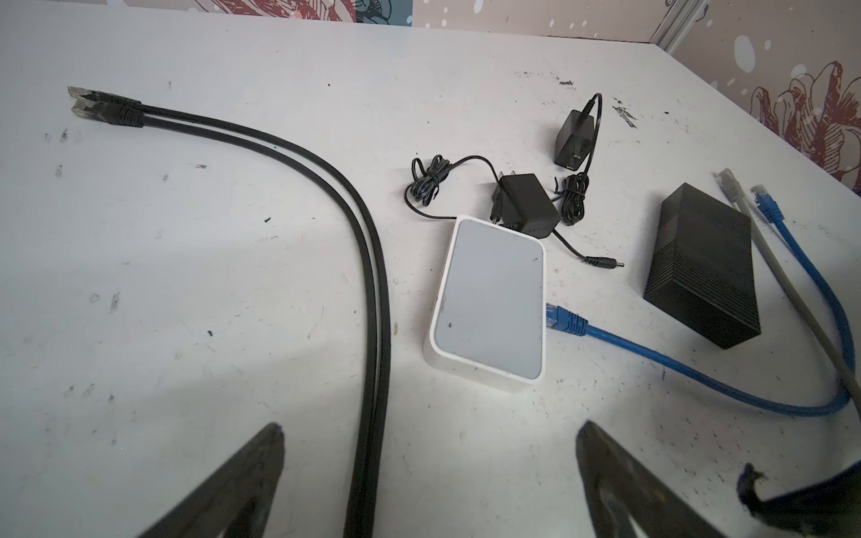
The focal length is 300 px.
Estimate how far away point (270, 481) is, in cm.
8.7
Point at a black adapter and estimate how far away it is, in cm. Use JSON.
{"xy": [527, 214], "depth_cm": 23.6}
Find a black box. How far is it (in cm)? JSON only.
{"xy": [701, 273], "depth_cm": 23.4}
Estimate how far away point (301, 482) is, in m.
0.143
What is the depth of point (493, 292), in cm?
19.4
